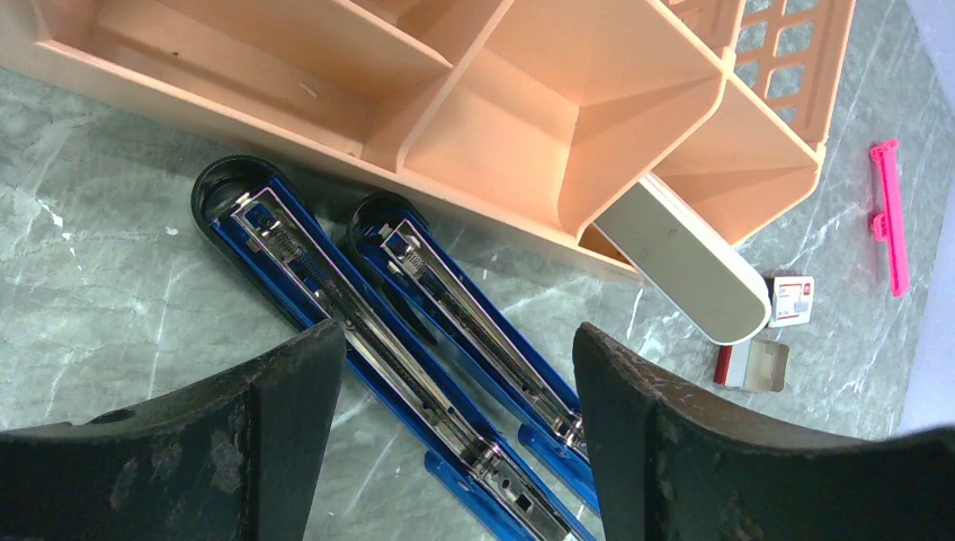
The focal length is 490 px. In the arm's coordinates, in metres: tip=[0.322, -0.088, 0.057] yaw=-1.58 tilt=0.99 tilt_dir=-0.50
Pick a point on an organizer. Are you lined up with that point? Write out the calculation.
Organizer: pixel (502, 107)
Spot straight below the gripper: (406, 317)
Error right in the image ~ 0.033 m
Error up in the image ~ 0.078 m
Image right, in the arm's axes = (cos(yaw), sin(yaw)) = (cos(-1.58), sin(-1.58)) = (-0.009, -1.000)
Image up, in the arm's axes = (-sin(yaw), cos(yaw)) = (1.000, -0.009)
Move = error right * image right + error up * image up = 0.033 * (-0.009, -1.000) + 0.078 * (1.000, -0.009) = (0.078, -0.034) m
Target = tip + move = (0.322, -0.088) + (0.078, -0.034) = (0.400, -0.122) m
Distance to move = sqrt(0.078**2 + (-0.034)**2) = 0.085 m
Lined up (within 0.02 m)? 0.085 >= 0.02, so no
